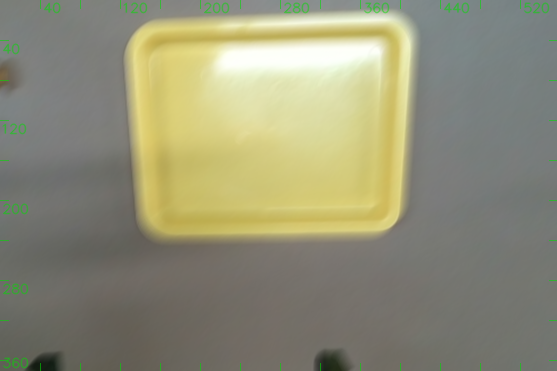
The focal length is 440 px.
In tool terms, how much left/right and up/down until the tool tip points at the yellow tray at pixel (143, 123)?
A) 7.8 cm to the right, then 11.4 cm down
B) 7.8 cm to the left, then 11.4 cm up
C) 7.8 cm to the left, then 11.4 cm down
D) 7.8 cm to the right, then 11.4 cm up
B
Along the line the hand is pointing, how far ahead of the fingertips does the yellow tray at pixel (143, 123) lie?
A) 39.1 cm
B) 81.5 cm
A
